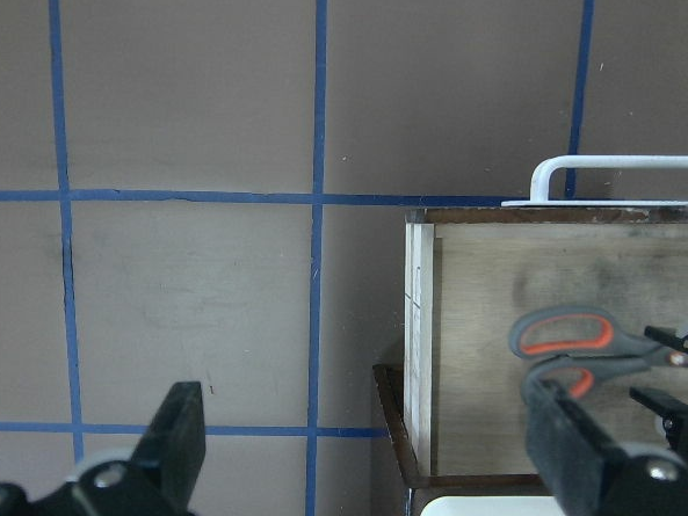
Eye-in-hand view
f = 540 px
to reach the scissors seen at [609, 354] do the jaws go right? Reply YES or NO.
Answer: YES
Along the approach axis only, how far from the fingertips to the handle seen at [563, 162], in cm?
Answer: approximately 21.8 cm
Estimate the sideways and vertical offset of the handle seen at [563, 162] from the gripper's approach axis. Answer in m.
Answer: 0.140 m to the right / 0.057 m up
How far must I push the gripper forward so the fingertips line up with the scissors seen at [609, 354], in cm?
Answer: approximately 24.2 cm
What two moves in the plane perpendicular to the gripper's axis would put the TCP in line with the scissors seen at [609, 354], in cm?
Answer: 19.8 cm to the right / 8.7 cm down
